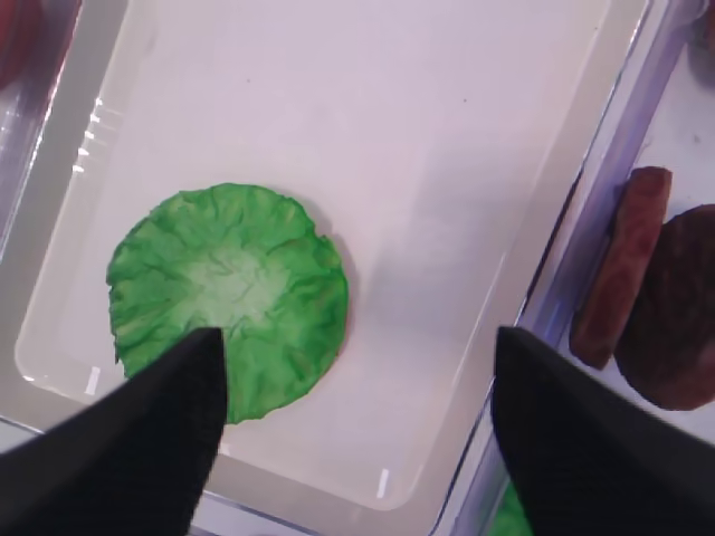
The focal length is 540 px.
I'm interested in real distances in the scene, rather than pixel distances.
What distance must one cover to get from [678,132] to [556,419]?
25.2 centimetres

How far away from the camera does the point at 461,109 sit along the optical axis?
28.1 centimetres

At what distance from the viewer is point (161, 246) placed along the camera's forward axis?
27.3 centimetres

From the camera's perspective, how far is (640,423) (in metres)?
0.080

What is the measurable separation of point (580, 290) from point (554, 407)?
0.204 metres

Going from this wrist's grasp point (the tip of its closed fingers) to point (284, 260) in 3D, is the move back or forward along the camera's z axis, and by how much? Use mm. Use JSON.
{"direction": "forward", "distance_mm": 150}

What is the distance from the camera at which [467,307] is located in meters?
0.294

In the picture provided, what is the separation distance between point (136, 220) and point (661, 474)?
278mm

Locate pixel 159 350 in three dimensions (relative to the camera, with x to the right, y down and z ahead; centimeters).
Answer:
(-10.1, 5.0, 27.6)

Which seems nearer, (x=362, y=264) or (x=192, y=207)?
(x=192, y=207)

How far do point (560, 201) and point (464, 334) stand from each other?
86mm

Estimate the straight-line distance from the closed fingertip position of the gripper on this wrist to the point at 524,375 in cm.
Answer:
3.7

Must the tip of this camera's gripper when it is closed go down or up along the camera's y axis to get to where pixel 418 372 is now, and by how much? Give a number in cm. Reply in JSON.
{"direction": "down", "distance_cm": 4.2}

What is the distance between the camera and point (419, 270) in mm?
292

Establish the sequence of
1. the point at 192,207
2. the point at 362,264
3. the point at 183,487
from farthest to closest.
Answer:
the point at 362,264, the point at 192,207, the point at 183,487

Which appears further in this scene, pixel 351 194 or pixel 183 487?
pixel 351 194

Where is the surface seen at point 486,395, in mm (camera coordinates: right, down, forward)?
(69, 79, 299)

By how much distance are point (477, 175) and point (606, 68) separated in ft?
0.272

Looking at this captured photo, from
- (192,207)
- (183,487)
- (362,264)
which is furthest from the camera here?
(362,264)

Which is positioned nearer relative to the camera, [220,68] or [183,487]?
[183,487]

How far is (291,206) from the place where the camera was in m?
0.270

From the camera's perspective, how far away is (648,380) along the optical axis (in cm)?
22.6

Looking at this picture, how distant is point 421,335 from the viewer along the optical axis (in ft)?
0.974

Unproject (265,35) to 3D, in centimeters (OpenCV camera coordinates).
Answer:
(-4.9, -11.0, 27.9)

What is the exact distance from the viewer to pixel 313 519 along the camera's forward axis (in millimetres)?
293

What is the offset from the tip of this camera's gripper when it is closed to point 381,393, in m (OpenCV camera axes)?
(0.012, 0.054, 0.179)

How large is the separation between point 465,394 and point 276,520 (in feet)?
0.393
